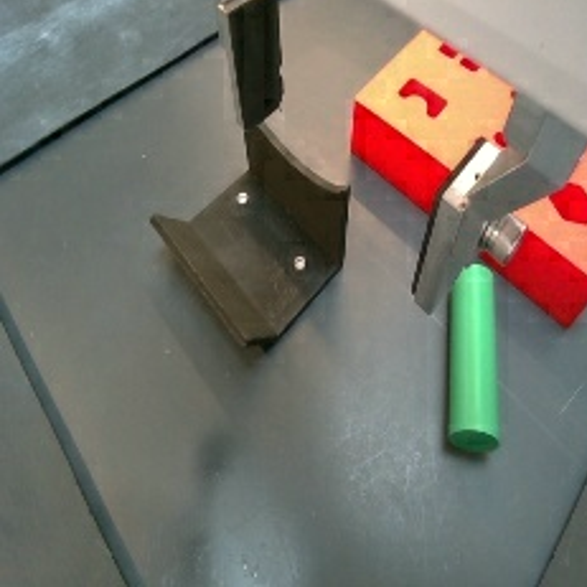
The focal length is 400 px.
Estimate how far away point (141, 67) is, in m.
0.439
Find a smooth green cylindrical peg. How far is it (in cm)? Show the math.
Position in the image: (473, 428)
Edges: (451, 358), (494, 358)
Apparent span = 494 - 451 = 43 px
True span ≈ 2.9 cm
Distance from the camera = focal length · true span / apparent span = 400 · 2.9 / 43 = 27.0 cm
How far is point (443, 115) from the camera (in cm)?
35.5
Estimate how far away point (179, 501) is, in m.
0.259
